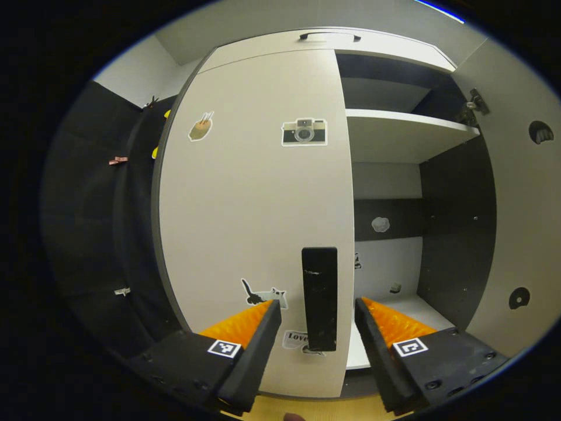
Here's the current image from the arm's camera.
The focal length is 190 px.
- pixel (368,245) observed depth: 44.7 cm
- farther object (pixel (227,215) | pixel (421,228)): pixel (421,228)
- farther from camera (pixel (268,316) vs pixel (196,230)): pixel (196,230)
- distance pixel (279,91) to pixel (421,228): 50.3 cm
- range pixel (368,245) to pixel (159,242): 46.8 cm
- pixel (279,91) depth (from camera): 19.8 cm
